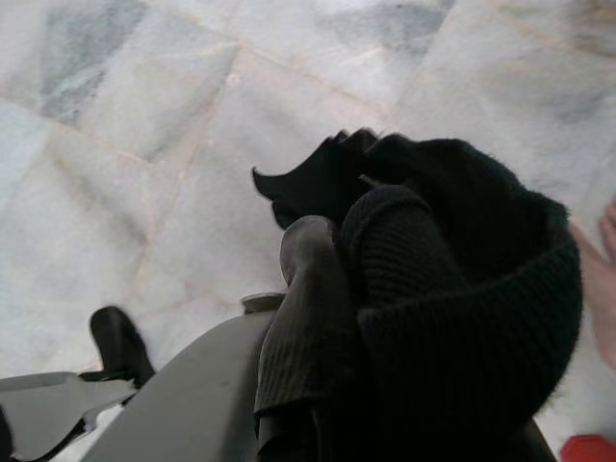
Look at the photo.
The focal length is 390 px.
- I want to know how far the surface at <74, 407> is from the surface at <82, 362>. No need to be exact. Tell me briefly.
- Looks like 249 mm.
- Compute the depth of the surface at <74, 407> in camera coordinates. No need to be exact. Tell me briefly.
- Depth: 444 mm.
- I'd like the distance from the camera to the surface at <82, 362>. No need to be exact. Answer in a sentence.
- That's 662 mm.
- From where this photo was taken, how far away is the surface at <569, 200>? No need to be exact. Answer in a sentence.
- Its depth is about 588 mm.
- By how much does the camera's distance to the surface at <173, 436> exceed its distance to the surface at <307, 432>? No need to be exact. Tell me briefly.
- 41 mm.
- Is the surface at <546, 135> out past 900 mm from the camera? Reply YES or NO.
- NO
